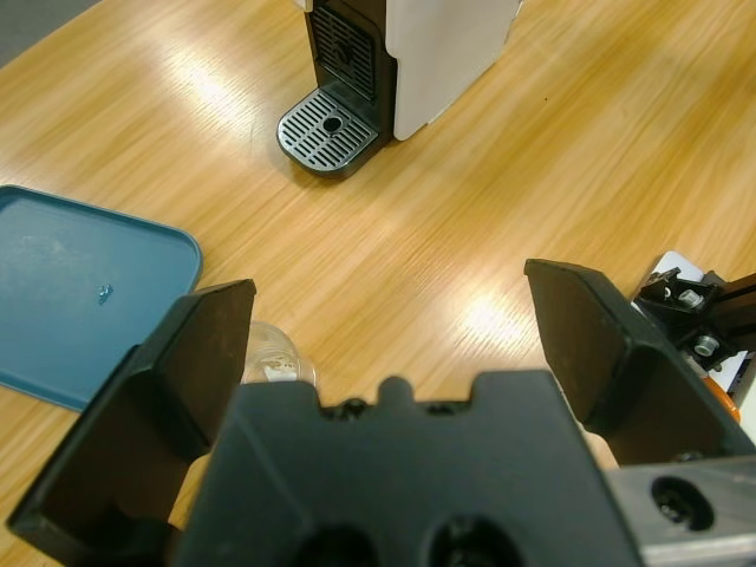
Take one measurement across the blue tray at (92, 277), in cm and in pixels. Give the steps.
Actual size ≈ 17.6 cm
Opposite edges: (53, 402), (105, 210)
Size in pixels = √((105 - 53)² + (402 - 210)²) = 199 px
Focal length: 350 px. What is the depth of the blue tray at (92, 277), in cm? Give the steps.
Distance from the camera = focal length × actual size / size in pixels = 350 × 17.6 / 199 = 31.0 cm
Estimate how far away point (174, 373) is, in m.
0.077
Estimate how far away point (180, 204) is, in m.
0.341
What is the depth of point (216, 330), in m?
0.095
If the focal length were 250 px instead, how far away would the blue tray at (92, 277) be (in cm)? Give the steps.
Distance from the camera = focal length × actual size / size in pixels = 250 × 17.6 / 199 = 22.1 cm
